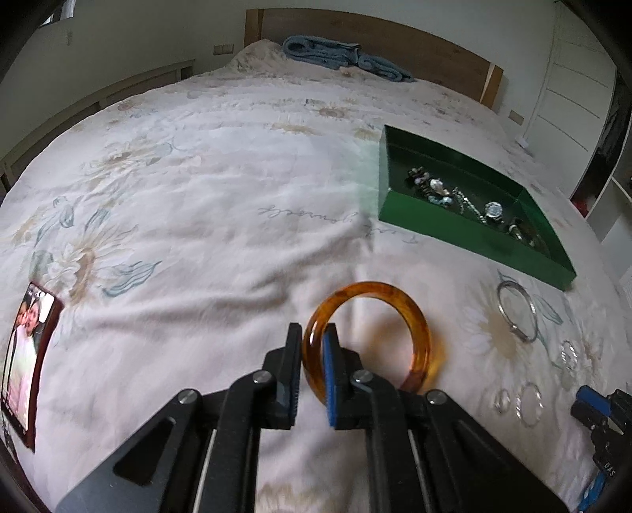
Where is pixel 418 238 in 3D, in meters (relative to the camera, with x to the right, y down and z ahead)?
(0.095, -0.024, 0.203)

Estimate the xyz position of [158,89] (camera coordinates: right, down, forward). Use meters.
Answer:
(-0.520, -0.593, 0.528)

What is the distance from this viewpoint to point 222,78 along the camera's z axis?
75.3 cm

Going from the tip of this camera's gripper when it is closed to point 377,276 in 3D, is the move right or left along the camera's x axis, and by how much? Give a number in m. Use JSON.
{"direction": "right", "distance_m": 0.047}

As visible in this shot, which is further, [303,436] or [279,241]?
[279,241]

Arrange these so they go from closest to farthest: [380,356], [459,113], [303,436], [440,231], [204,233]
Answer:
[303,436] → [380,356] → [204,233] → [440,231] → [459,113]

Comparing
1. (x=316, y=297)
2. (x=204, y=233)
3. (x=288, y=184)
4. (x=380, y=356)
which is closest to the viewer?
(x=380, y=356)

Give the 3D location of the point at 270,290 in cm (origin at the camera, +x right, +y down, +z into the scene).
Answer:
(-2.7, 1.6, 15.5)

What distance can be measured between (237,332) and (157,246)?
0.332ft

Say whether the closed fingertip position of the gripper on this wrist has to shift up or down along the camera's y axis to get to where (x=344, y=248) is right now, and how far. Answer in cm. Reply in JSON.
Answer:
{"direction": "up", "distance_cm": 4.8}

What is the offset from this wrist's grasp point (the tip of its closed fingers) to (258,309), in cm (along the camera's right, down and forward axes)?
(-3.3, -0.8, 1.5)

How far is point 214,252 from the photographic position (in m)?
0.17

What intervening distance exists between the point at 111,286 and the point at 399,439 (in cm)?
19.8

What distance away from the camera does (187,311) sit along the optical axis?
136mm

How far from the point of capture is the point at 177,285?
146 millimetres

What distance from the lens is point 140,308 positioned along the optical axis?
0.428 ft

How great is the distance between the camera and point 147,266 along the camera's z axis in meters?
0.15

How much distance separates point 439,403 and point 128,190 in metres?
0.31

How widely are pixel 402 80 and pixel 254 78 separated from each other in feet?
2.75

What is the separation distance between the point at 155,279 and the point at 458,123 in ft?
3.37

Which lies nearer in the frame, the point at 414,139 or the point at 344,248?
the point at 344,248

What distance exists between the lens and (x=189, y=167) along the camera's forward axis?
9.38 inches

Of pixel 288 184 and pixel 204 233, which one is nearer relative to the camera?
pixel 204 233

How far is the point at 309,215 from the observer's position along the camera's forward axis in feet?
0.66

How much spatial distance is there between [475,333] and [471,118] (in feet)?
4.27

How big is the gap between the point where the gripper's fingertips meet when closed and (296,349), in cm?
3.5

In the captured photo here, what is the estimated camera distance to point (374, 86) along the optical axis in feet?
2.96
